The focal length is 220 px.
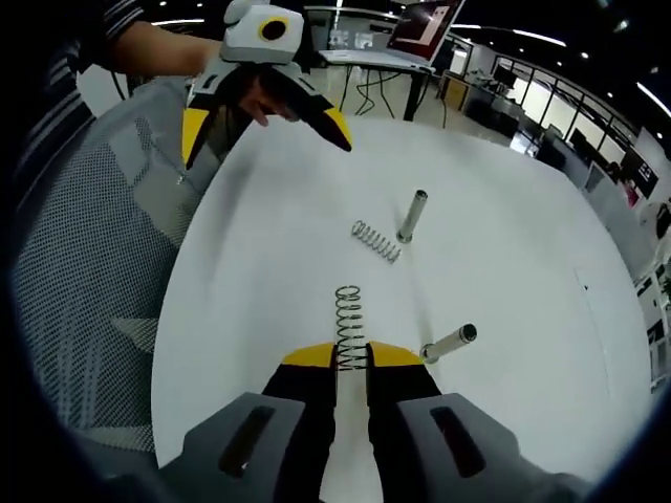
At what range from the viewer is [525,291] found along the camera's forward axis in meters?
0.20

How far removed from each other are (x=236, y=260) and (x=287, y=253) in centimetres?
5.1

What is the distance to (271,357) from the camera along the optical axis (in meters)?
0.14

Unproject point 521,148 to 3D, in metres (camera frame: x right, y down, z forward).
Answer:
(3.668, -2.057, 3.140)

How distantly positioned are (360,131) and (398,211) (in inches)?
9.49

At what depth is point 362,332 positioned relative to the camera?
0.16 m

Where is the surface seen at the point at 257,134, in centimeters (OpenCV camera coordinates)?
(-16.7, -21.8, 36.5)

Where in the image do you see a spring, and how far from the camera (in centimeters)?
[348,308], 17.3 centimeters

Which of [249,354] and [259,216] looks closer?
[249,354]

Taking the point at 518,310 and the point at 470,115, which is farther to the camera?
the point at 470,115

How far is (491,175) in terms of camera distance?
1.213 feet

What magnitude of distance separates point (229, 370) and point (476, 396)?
19.9 centimetres

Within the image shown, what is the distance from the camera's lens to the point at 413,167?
1.082ft

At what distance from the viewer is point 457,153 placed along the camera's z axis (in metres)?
0.41

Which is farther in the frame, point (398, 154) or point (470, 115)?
point (470, 115)

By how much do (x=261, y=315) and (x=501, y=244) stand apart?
0.29 meters

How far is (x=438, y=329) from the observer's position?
0.17 metres

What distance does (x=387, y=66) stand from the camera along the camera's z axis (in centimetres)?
37.4
